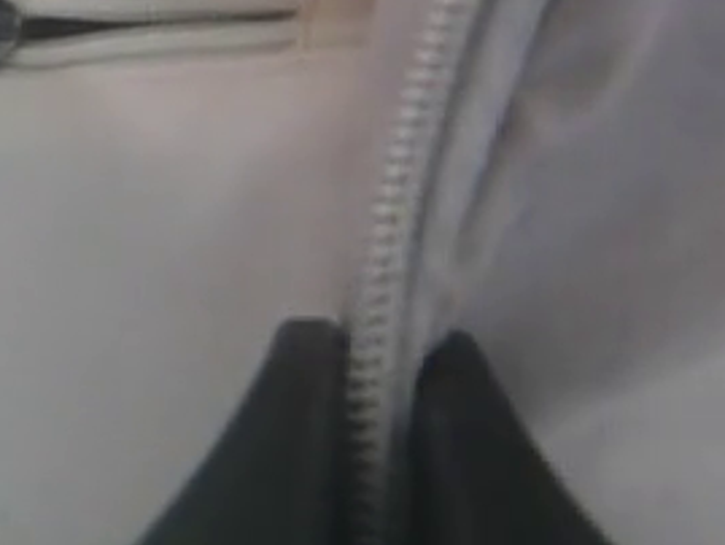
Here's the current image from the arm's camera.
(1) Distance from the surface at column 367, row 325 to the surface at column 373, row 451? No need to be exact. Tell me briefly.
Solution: 1 centimeter or so.
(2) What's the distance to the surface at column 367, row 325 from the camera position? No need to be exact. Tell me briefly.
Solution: Close to 10 centimeters.
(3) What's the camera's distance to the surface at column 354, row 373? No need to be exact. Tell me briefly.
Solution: Estimated at 10 centimeters.
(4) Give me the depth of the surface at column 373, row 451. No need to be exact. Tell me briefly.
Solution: Its depth is about 10 centimeters.
